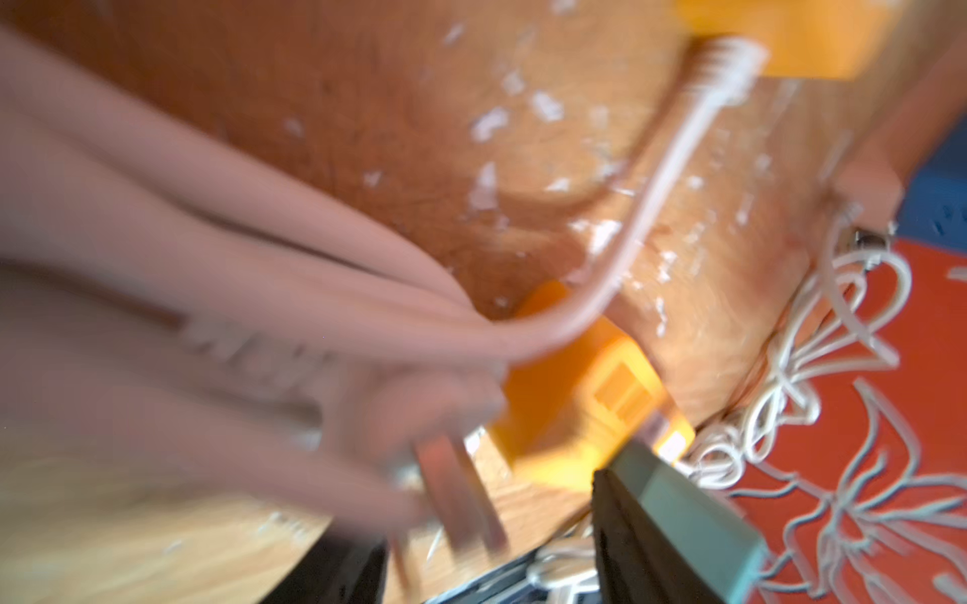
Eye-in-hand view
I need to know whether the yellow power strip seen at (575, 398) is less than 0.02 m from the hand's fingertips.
No

